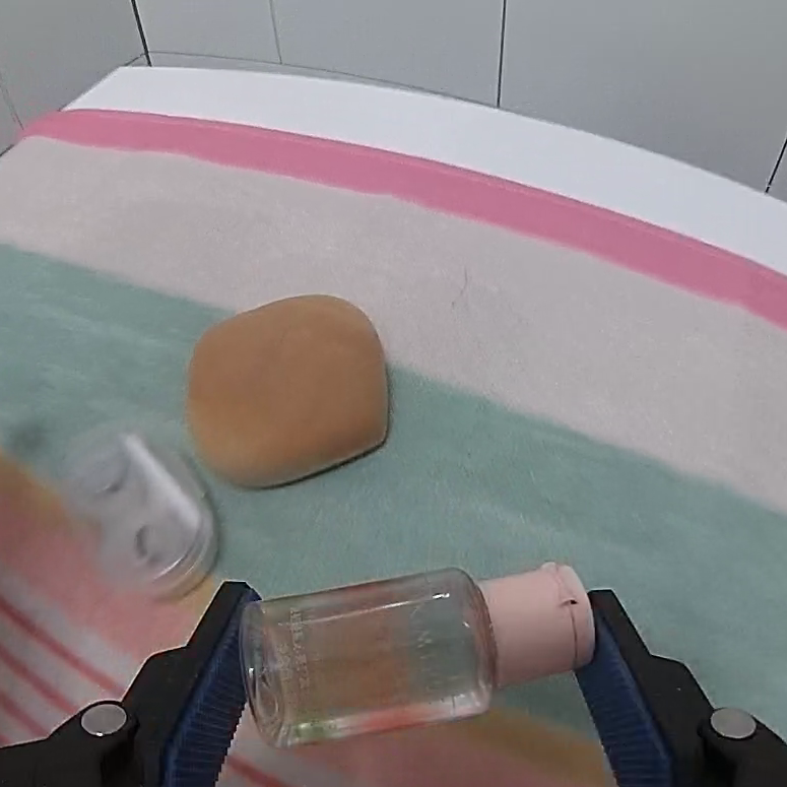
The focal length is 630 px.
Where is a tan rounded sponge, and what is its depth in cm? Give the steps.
Position in the image: (286, 381)
Edge pixels: (187, 423), (384, 358)
Size in the image = √((384 - 187)² + (423 - 358)²) = 207 px
True size ≈ 6.2 cm
Depth = focal length × true size / size in the image = 630 × 6.2 / 207 = 18.9 cm
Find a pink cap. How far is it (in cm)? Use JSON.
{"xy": [540, 614], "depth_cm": 10.3}
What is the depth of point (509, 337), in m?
0.208
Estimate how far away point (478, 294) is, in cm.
21.8
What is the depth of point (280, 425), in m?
0.173
